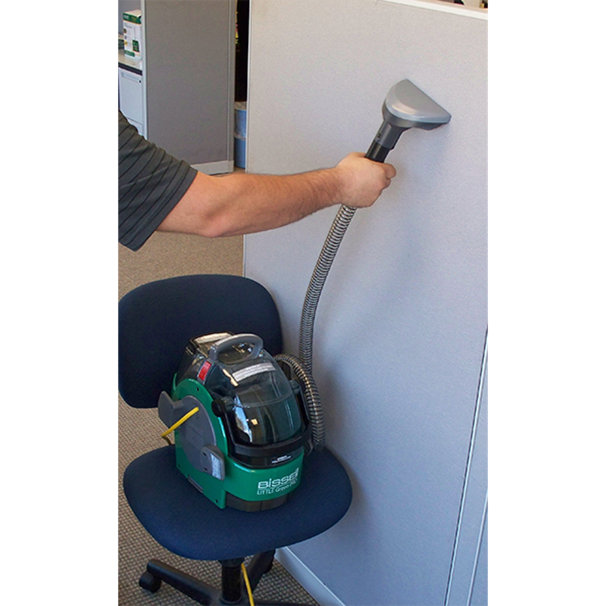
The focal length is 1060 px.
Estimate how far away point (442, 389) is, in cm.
220.1
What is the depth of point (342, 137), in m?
2.280
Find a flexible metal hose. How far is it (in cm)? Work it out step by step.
Position in the image: (313, 305)
Endpoints: (315, 446), (383, 126)
Apparent span = sqrt((383 - 315)^2 + (446 - 126)^2) = 327 px
True span ≈ 71.6 cm
Distance = focal length * true span / apparent span = 1060 * 71.6 / 327 = 232.1 cm
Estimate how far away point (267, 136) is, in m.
2.495
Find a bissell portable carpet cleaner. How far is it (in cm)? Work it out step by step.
Position in the image: (255, 386)
Endpoints: (207, 495), (416, 86)
Apparent span = sqrt((416 - 207)^2 + (495 - 86)^2) = 459 px
True span ≈ 97.9 cm
Distance = focal length * true span / apparent span = 1060 * 97.9 / 459 = 226.1 cm
